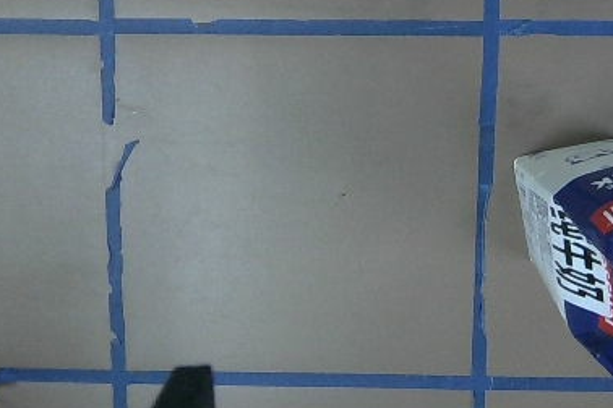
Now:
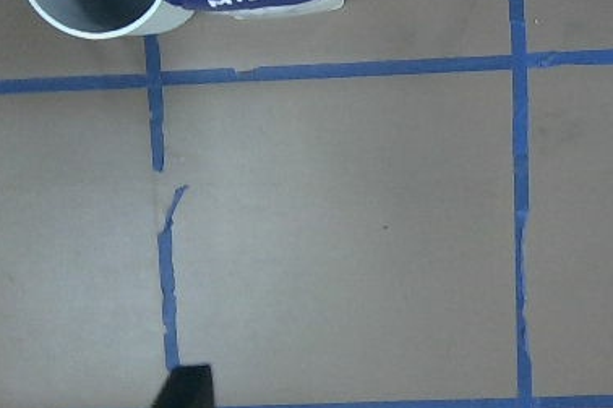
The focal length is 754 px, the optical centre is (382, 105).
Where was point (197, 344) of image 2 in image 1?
[142, 305]
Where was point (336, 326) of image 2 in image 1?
[288, 293]
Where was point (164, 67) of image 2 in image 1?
[118, 13]
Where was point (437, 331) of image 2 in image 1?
[391, 303]
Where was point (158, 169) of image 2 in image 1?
[108, 121]
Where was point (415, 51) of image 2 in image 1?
[384, 11]
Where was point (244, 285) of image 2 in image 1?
[193, 247]
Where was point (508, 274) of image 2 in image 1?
[468, 249]
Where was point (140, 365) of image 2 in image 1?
[83, 324]
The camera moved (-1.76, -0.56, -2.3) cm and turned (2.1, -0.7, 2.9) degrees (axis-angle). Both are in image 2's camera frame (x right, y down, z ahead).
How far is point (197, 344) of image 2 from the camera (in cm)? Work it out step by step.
In image 1: (142, 305)
Lens distortion: small
Without the rotation = (142, 305) rotated by (-2.1, 0.7, -2.9) degrees = (161, 346)
Disparity in x = 161 − 197 = -36 px
Pixels from centre = 161 − 382 = -221 px
Depth = (focal length × move right − pixels from centre × move ahead) / disparity = (754 × (-1.76) − (-221) × (-2.3)) / (-36) = (-1327.04 − 508.3) / (-36) = -1835.34 / (-36) = 51.0 cm
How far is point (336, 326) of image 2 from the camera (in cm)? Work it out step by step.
In image 1: (288, 293)
Lens distortion: small
Without the rotation = (288, 293) rotated by (-2.1, 0.7, -2.9) degrees = (307, 327)
Disparity in x = 307 − 336 = -29 px
Pixels from centre = 307 − 382 = -75 px
Depth = (focal length × move right − pixels from centre × move ahead) / disparity = (754 × (-1.76) − (-75) × (-2.3)) / (-29) = (-1327.04 − 172.5) / (-29) = -1499.54 / (-29) = 51.7 cm
